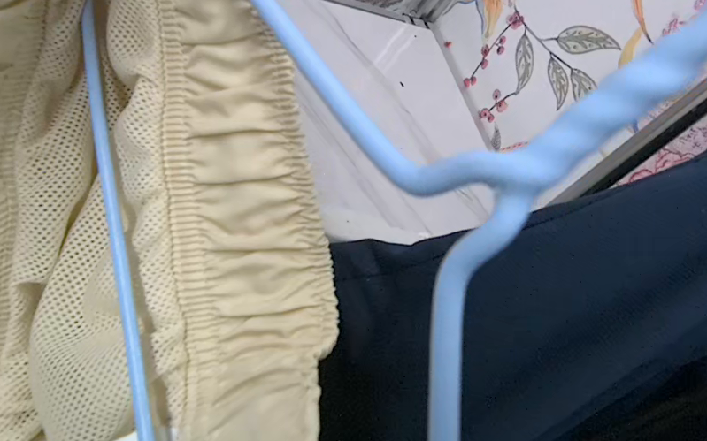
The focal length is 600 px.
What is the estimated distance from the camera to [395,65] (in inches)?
29.18

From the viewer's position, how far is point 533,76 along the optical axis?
762mm

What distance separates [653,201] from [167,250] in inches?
7.57

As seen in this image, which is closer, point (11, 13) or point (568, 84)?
point (11, 13)

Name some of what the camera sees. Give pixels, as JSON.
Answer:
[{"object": "blue hanger", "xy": [527, 165]}]

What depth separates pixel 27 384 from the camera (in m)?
0.181

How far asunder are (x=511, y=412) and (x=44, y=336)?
0.210 metres

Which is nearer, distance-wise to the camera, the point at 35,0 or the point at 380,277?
the point at 35,0

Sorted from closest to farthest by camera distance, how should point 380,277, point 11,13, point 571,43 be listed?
1. point 11,13
2. point 380,277
3. point 571,43

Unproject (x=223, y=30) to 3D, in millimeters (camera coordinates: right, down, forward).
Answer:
(-32, -46, 156)

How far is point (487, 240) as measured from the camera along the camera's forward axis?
0.253 feet

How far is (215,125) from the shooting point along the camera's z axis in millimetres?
164

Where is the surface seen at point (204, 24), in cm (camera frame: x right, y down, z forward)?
(-3.7, -4.7, 15.6)

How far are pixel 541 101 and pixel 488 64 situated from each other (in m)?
0.106

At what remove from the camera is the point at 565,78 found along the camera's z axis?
0.723m

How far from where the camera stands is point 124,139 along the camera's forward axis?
167 millimetres

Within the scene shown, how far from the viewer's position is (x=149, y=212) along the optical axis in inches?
6.54

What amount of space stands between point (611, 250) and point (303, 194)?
6.05 inches
